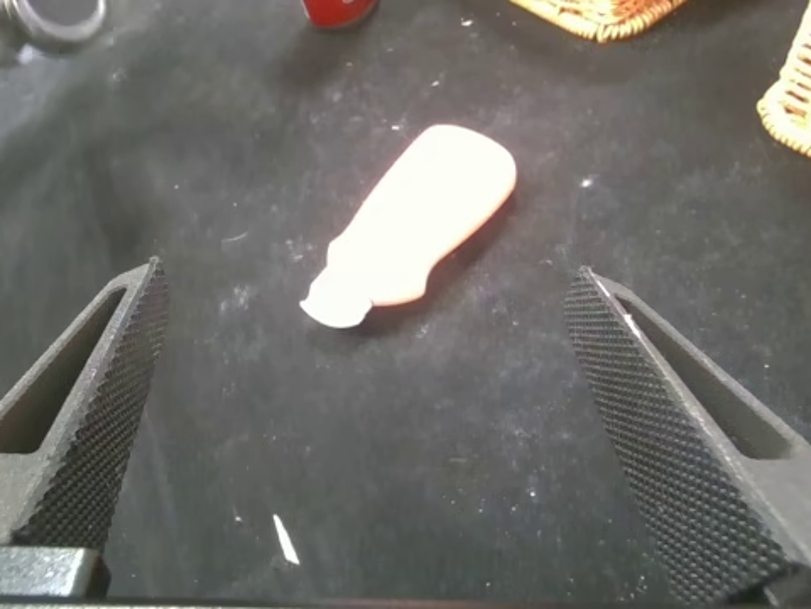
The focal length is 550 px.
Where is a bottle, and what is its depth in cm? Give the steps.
Location: (448, 185)
Opposite edges: (324, 324), (487, 138)
Span in the image = √((487 − 324)² + (324 − 138)²) = 247 px
Physical span ≈ 11.8 cm
Depth = focal length × physical span / span in the image = 550 × 11.8 / 247 = 26.3 cm
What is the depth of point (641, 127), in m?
0.265
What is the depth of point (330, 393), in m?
0.253
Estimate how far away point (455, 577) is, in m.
0.197
